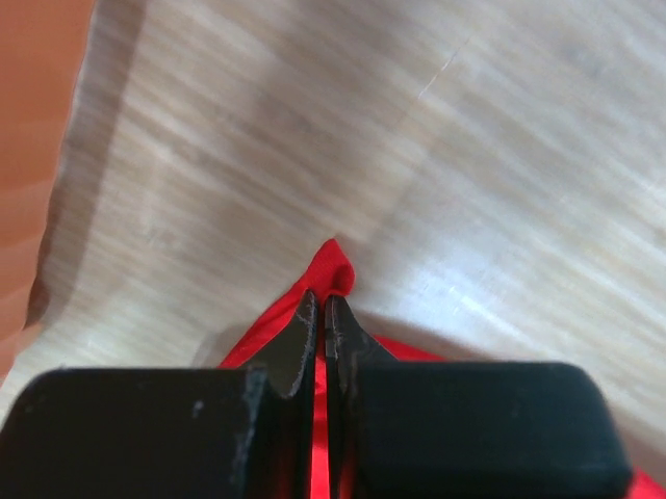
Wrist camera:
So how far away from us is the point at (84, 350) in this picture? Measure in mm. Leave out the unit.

170

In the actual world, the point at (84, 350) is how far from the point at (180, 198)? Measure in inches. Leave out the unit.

3.3

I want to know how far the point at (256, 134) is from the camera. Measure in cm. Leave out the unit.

13.5

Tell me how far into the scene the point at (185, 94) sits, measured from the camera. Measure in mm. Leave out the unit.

132

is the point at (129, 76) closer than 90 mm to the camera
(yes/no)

No.

